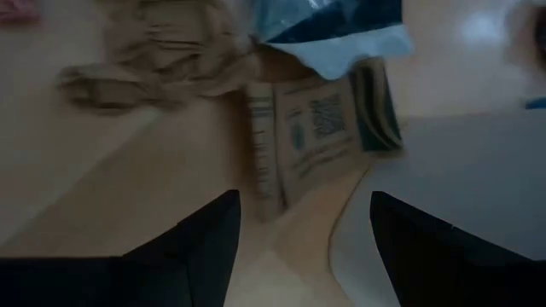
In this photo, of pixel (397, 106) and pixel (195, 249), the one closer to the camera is pixel (195, 249).
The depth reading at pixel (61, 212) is 17.4 centimeters.
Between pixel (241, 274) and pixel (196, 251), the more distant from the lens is pixel (241, 274).
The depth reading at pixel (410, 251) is 7.6 centimeters.
